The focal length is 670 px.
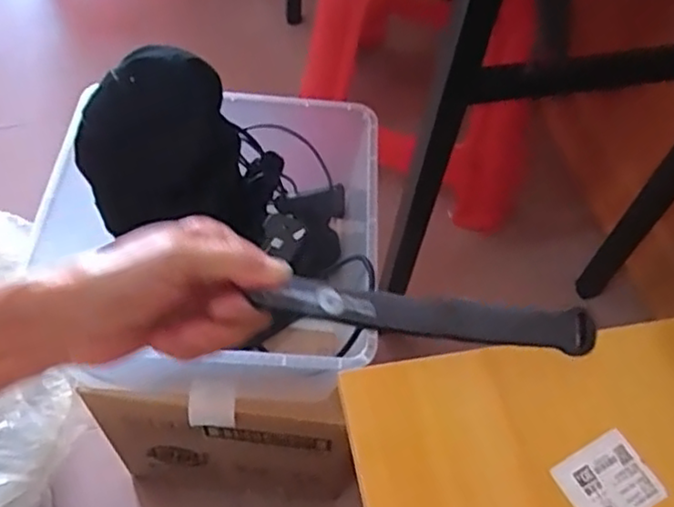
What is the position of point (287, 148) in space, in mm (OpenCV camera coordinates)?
(-54, -115, 724)

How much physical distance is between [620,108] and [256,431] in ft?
2.38

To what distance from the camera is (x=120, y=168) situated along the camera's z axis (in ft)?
2.20

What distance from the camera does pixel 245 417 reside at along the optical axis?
2.160ft

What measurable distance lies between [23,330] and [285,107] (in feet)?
1.48

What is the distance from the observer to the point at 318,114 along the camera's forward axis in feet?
2.30

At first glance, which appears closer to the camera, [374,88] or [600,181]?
[600,181]

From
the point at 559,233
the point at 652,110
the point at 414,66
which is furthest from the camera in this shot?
the point at 414,66

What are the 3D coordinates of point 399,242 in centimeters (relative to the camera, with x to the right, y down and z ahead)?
(7.3, -1.3, 78.3)

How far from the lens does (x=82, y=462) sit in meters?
0.86

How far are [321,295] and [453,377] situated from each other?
0.16 meters

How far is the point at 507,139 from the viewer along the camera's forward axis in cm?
107.2

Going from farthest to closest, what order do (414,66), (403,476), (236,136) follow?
(414,66) > (236,136) > (403,476)

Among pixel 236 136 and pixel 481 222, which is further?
pixel 481 222

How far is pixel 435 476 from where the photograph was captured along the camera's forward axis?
1.361ft

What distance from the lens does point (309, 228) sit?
75.4cm

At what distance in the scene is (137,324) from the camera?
301 mm

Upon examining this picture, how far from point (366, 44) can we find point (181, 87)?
0.77m

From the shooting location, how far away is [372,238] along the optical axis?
0.61 meters

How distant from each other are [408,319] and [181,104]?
1.352ft

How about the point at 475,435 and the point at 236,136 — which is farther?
the point at 236,136

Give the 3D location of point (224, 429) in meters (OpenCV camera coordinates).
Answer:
(-0.115, 0.179, 0.678)

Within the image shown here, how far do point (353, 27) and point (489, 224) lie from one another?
413 mm
